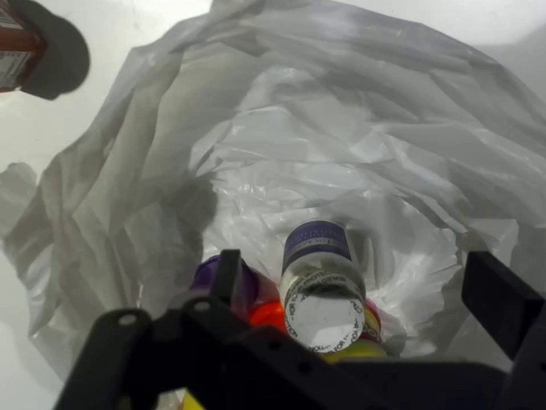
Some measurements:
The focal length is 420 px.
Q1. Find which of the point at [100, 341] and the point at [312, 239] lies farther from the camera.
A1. point at [312, 239]

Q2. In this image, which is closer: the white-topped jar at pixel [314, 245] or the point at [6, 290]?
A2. white-topped jar at pixel [314, 245]

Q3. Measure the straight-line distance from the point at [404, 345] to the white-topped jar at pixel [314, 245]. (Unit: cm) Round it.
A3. 12

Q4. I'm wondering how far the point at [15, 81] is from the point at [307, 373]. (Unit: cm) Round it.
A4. 25

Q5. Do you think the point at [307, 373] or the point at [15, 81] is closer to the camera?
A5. point at [307, 373]

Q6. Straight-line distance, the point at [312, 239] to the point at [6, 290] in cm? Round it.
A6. 24

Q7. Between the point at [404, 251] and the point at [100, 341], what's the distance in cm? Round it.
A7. 22

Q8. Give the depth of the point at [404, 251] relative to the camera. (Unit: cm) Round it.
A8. 27

